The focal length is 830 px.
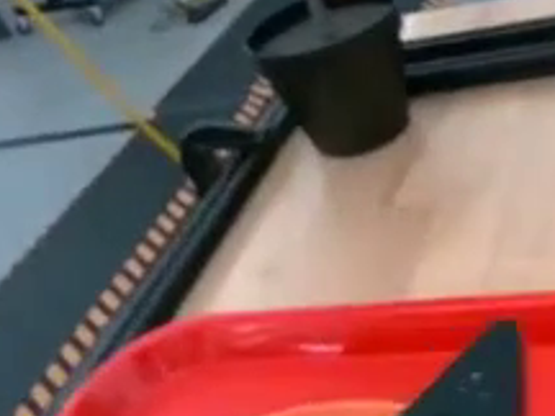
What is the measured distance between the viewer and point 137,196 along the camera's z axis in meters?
2.79

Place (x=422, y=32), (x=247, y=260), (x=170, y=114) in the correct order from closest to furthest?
1. (x=247, y=260)
2. (x=422, y=32)
3. (x=170, y=114)

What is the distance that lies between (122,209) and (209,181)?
6.865 feet

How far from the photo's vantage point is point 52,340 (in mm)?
2294

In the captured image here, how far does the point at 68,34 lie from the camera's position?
15.270ft

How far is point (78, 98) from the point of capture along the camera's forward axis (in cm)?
377.0

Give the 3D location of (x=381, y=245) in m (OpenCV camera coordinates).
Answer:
(0.068, 0.024, 0.540)

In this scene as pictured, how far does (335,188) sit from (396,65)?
104 mm

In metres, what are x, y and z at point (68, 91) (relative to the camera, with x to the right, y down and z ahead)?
(-0.866, -0.502, 3.917)

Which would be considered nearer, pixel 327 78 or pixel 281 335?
pixel 281 335

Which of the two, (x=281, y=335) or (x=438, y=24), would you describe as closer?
(x=281, y=335)

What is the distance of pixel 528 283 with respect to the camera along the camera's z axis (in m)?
0.45

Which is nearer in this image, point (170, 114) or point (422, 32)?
point (422, 32)

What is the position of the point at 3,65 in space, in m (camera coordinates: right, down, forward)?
(-1.316, -0.710, 4.607)

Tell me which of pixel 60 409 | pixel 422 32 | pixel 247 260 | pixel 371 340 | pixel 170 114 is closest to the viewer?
pixel 371 340

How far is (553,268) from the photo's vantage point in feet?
1.48

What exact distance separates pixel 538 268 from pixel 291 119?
0.31 meters

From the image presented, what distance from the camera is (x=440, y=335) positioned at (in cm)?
43.2

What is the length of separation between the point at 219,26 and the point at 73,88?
67.9cm

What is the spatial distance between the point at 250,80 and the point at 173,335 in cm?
280.2

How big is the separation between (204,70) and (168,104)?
26.5 cm

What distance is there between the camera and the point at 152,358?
0.51 metres

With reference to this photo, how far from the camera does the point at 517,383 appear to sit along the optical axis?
0.282 feet
